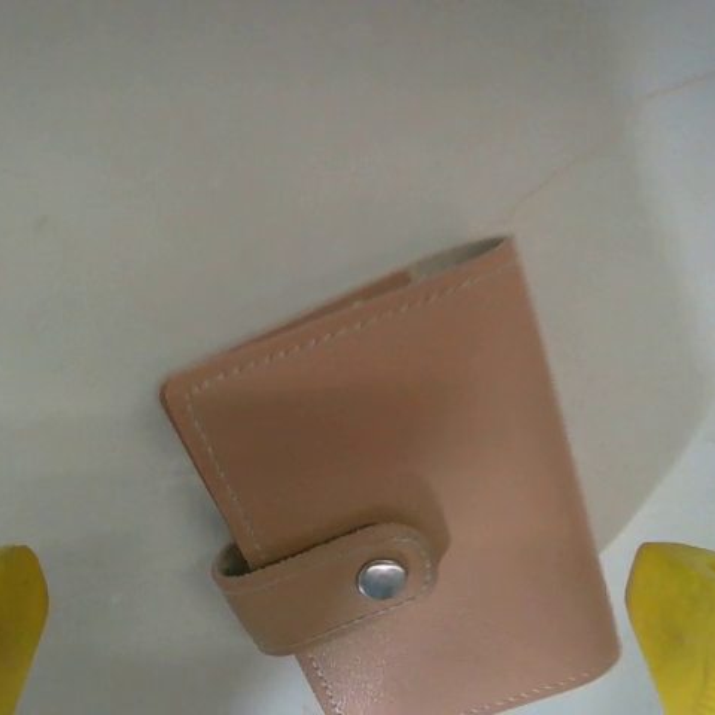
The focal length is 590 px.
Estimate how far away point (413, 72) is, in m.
0.114
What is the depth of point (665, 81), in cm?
12.4
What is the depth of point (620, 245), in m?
0.132
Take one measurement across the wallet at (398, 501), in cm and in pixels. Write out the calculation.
Physical span ≈ 7.5 cm
Opposite edges: (219, 554), (570, 452)
Span in pixels = √((570 - 219)² + (554 - 452)²) = 366 px
